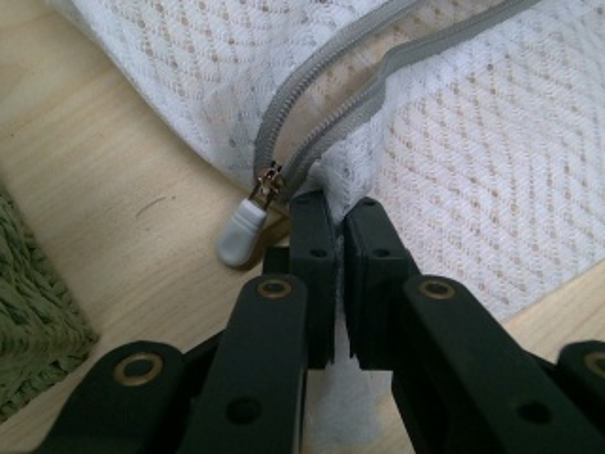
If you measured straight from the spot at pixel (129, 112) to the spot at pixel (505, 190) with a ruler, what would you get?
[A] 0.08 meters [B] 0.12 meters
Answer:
[B]
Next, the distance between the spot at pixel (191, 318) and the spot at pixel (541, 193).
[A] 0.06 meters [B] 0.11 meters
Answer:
[B]
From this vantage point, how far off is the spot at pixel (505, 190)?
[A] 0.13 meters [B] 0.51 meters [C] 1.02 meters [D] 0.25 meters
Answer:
[A]
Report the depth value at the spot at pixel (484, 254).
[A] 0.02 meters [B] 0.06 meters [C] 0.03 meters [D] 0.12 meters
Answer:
[D]
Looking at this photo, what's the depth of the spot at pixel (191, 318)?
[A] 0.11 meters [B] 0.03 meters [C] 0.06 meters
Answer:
[A]
